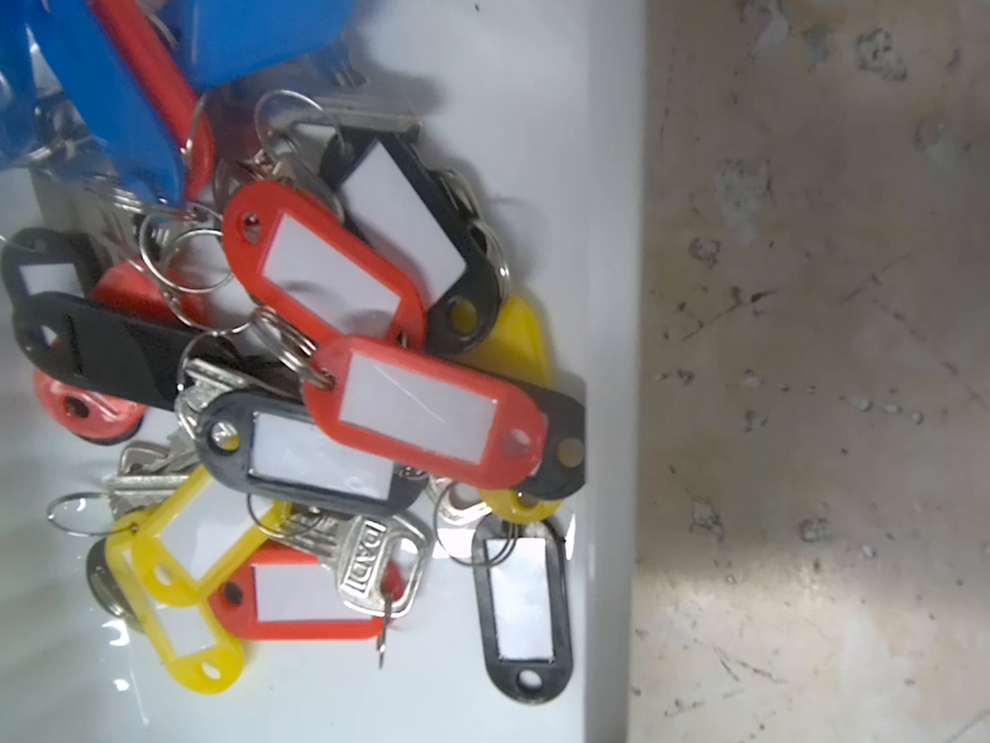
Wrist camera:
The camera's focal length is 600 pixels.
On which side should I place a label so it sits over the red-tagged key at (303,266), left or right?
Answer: left
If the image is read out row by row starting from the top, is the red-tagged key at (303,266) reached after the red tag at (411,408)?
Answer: no
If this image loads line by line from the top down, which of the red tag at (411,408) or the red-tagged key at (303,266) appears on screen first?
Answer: the red-tagged key
